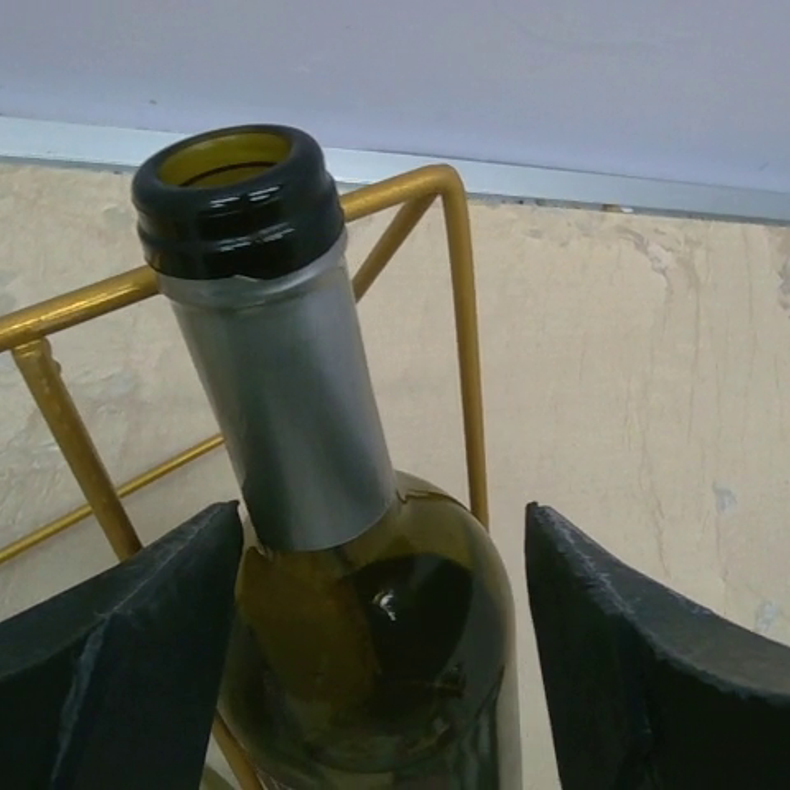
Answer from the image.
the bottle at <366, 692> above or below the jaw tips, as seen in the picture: Below.
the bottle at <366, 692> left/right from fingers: Left: 0.1 in.
